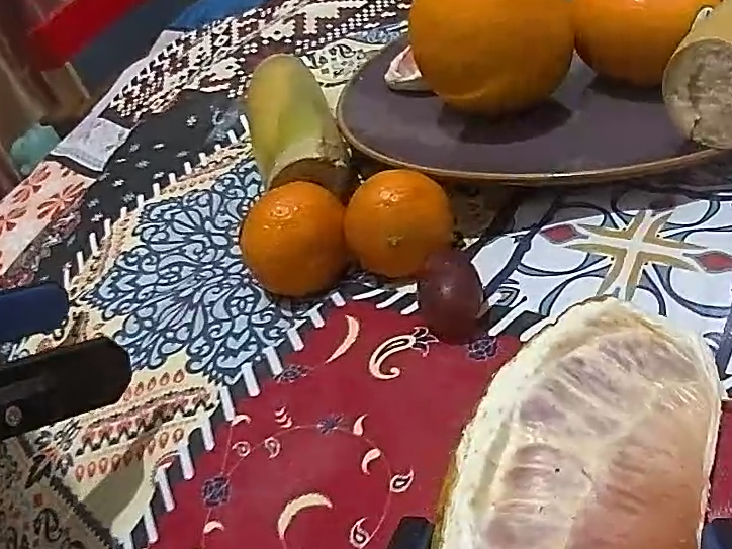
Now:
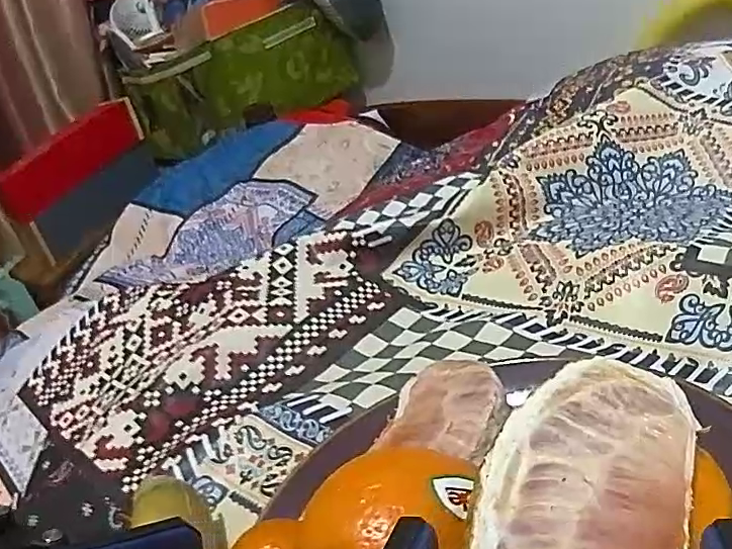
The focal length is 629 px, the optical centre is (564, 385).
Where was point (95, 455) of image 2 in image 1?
[200, 85]
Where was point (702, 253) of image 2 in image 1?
out of view
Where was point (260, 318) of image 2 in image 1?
out of view
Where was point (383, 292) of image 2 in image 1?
out of view
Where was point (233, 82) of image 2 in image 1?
out of view
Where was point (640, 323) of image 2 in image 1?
out of view
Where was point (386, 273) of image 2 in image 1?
out of view
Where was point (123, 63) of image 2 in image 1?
out of view
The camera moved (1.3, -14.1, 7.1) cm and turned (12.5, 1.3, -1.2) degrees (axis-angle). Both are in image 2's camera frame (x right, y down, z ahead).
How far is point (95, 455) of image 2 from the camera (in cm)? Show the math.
Match in image 1: (200, 85)
Lens distortion: too large to triangulate
Depth by eye ≈ 23.2 cm
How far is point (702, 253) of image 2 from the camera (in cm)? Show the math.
Match in image 1: out of view, so can't triangulate
Depth by eye ≈ 31.2 cm
